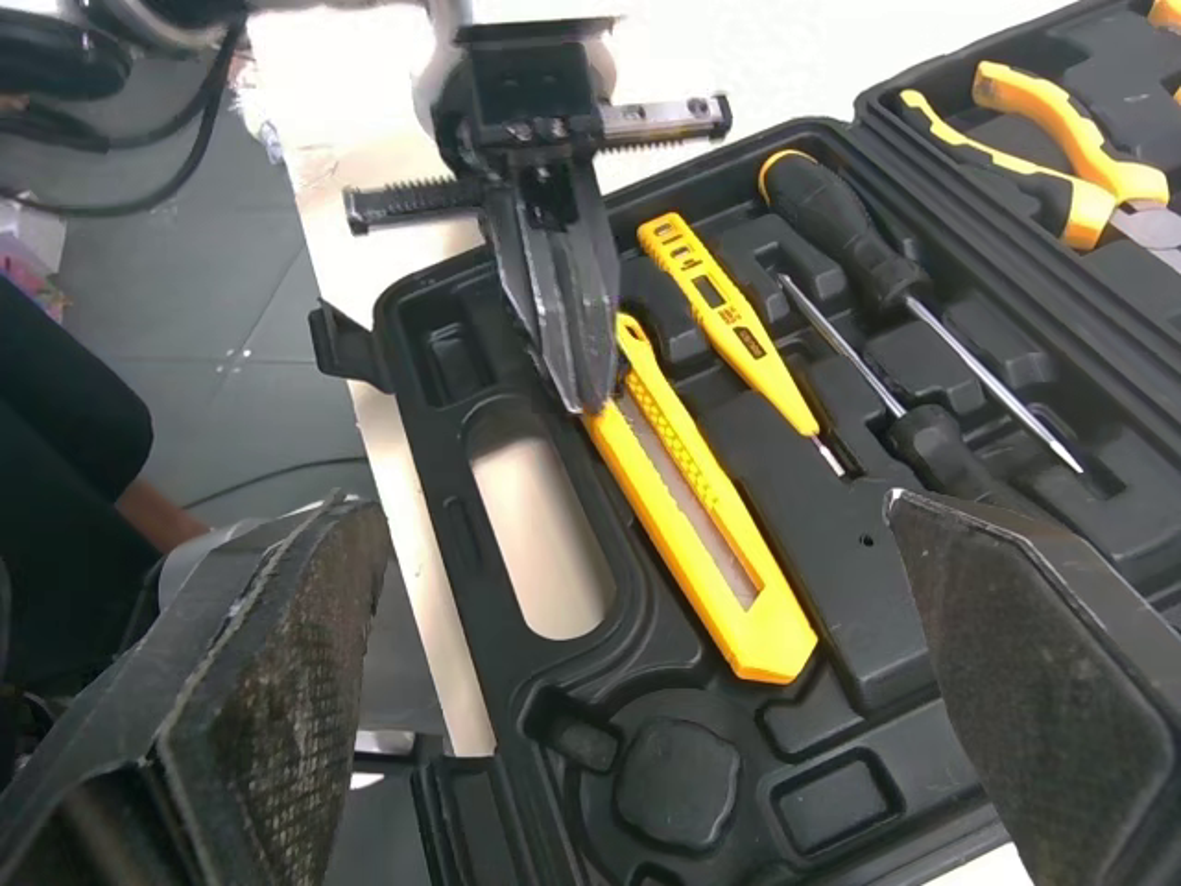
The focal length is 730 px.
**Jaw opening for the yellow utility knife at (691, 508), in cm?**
2.7 centimetres

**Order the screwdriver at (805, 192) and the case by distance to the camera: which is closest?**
The case

